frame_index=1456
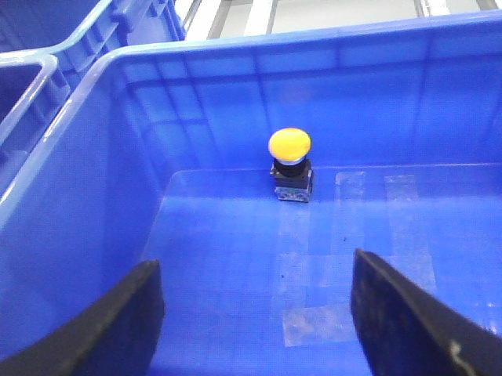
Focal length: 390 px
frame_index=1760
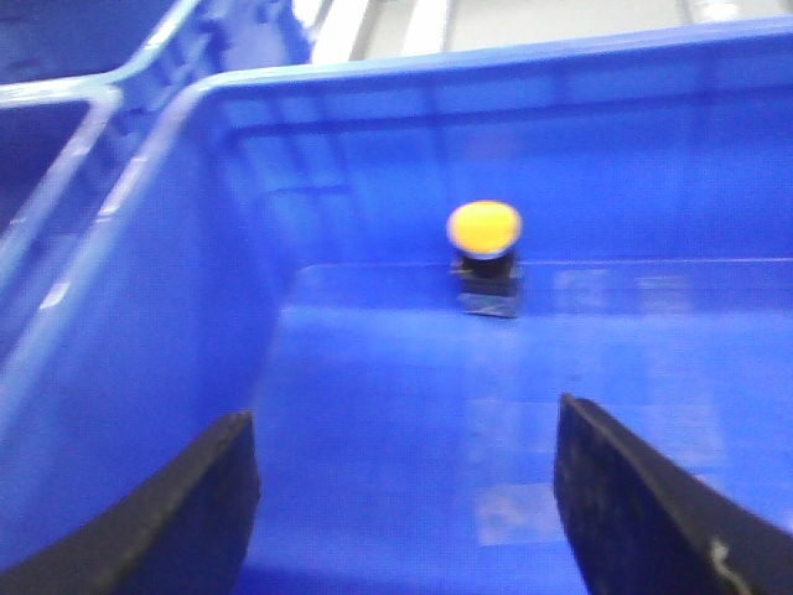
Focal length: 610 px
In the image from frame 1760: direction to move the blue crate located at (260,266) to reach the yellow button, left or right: right
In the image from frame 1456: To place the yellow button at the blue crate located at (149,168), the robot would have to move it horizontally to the left in the image.
